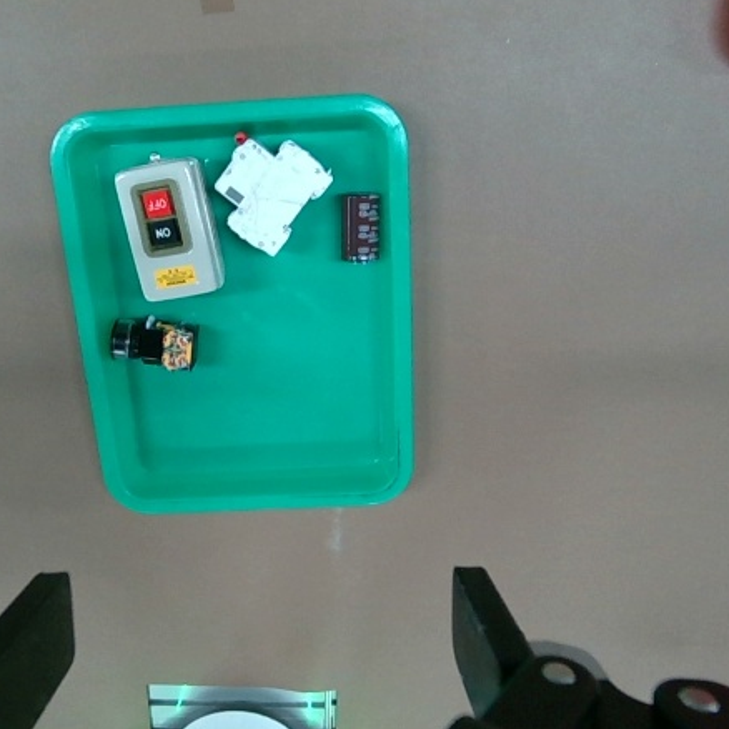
The green tray located at (292, 413) lies roughly 16 inches from the fingertips.
